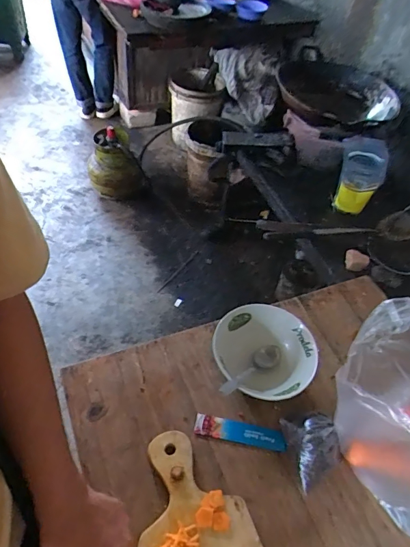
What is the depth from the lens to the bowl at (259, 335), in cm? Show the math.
Edges: (212, 351), (318, 351)
Actual size across the line of sight ≈ 16.8 cm
Size in pixels = 318 - 212 = 106 px
Focal length ≈ 420 px
Depth = focal length * actual size / size in pixels = 420 * 16.8 / 106 = 66.6 cm
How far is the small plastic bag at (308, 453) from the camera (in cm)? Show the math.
Edges: (282, 419), (306, 493)
Actual size across the line of sight ≈ 10.9 cm
Size in pixels = sqrt((306 - 282)^2 + (493 - 419)^2) = 78 px
Depth = focal length * actual size / size in pixels = 420 * 10.9 / 78 = 58.7 cm
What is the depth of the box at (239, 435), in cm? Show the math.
Edges: (194, 423), (285, 442)
Actual size across the line of sight ≈ 13.5 cm
Size in pixels = sqrt((285 - 194)^2 + (442 - 423)^2) = 93 px
Depth = focal length * actual size / size in pixels = 420 * 13.5 / 93 = 61.0 cm
